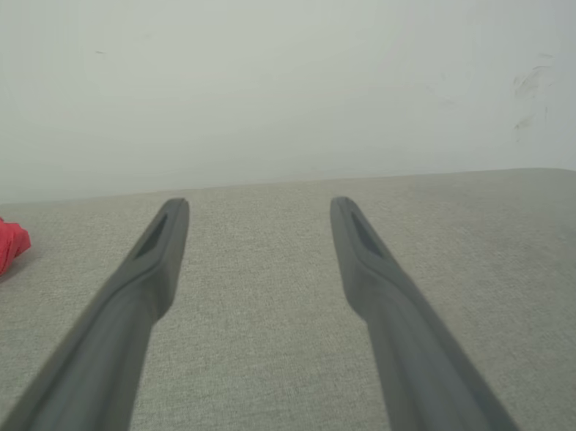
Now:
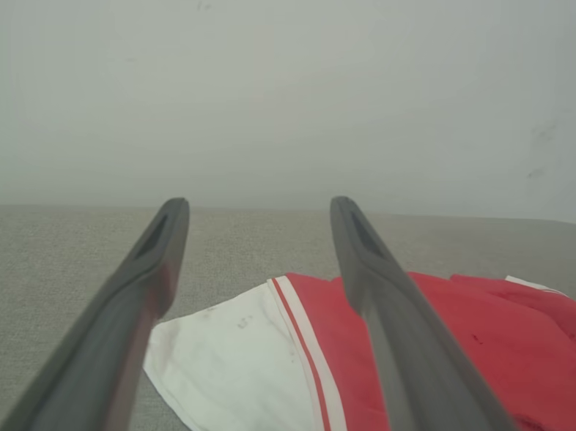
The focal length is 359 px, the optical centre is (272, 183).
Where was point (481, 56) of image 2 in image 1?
[452, 9]
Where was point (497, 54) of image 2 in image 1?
[469, 5]
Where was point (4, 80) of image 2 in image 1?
out of view
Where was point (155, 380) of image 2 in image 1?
hidden
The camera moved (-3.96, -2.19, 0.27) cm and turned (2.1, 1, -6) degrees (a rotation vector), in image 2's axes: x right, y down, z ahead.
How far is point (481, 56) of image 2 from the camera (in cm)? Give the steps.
Match in image 1: (452, 9)
Lens distortion: small
Without the rotation = (452, 9) rotated by (-2.1, -1, 6) degrees = (458, 45)
Disparity in x = 458 − 481 = -23 px
Pixels from centre = 458 − 272 = 186 px
Depth = (focal length × move right − pixels from centre × move ahead) ÷ disparity = (359 × (-3.96) − 186 × 0.27) ÷ (-23) = (-1421.64 − 50.22) ÷ (-23) = -1471.86 ÷ (-23) = 64.0 cm
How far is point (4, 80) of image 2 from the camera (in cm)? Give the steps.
Match in image 1: out of view, so can't triangulate
Estimated depth ≈ 52.9 cm
